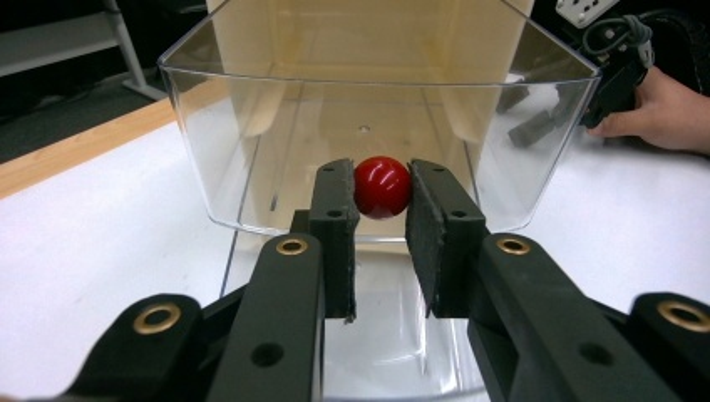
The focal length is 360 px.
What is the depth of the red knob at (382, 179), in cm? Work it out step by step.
Actual size ≈ 2.0 cm
Edge pixels: (382, 156), (382, 218)
Apparent size = 218 - 156 = 62 px
Distance from the camera = focal length · actual size / apparent size = 360 · 2.0 / 62 = 11.6 cm
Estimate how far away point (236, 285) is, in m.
0.241
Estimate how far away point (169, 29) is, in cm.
207.0
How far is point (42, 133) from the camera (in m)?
1.596
